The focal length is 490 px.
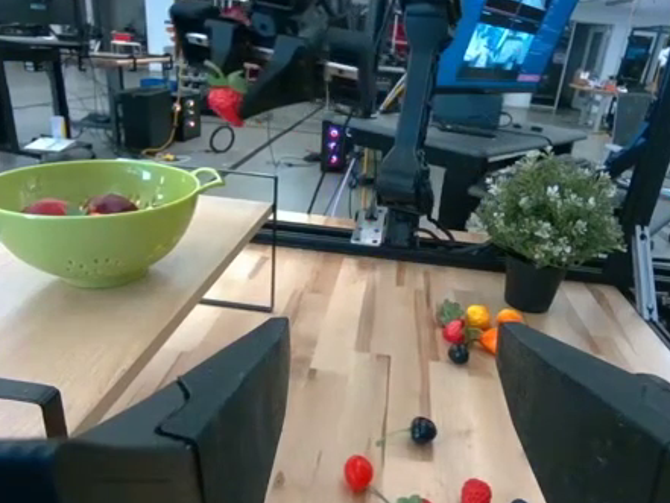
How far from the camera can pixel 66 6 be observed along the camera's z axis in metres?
3.433

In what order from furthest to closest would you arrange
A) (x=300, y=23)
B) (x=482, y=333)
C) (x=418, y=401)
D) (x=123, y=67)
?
(x=123, y=67) > (x=482, y=333) > (x=418, y=401) > (x=300, y=23)

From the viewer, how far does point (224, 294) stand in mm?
656

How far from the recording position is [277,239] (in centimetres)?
81.8

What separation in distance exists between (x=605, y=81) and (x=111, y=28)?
13.046 ft

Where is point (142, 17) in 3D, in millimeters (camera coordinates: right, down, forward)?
(-1565, -1899, 4030)

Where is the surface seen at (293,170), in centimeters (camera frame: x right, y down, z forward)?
(-30.4, -59.9, 369.4)

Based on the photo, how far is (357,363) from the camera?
1.764 feet

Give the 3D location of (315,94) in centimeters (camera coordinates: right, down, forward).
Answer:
(-1.6, -13.1, 41.3)

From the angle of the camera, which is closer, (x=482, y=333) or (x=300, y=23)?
(x=300, y=23)

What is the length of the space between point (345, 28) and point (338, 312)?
1.169ft

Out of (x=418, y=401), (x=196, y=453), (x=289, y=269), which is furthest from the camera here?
(x=289, y=269)

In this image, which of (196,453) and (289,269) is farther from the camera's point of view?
(289,269)

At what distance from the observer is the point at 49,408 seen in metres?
0.219

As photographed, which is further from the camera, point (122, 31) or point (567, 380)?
point (122, 31)

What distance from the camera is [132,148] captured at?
3.660 m

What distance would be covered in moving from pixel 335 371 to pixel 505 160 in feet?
2.438

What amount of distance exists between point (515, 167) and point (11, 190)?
0.581m

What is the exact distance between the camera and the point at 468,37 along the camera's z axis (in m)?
1.107

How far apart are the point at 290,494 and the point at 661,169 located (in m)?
0.655

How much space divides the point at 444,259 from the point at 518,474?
429mm

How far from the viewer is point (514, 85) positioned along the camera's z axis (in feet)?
4.473

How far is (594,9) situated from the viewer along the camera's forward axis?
12.979 ft
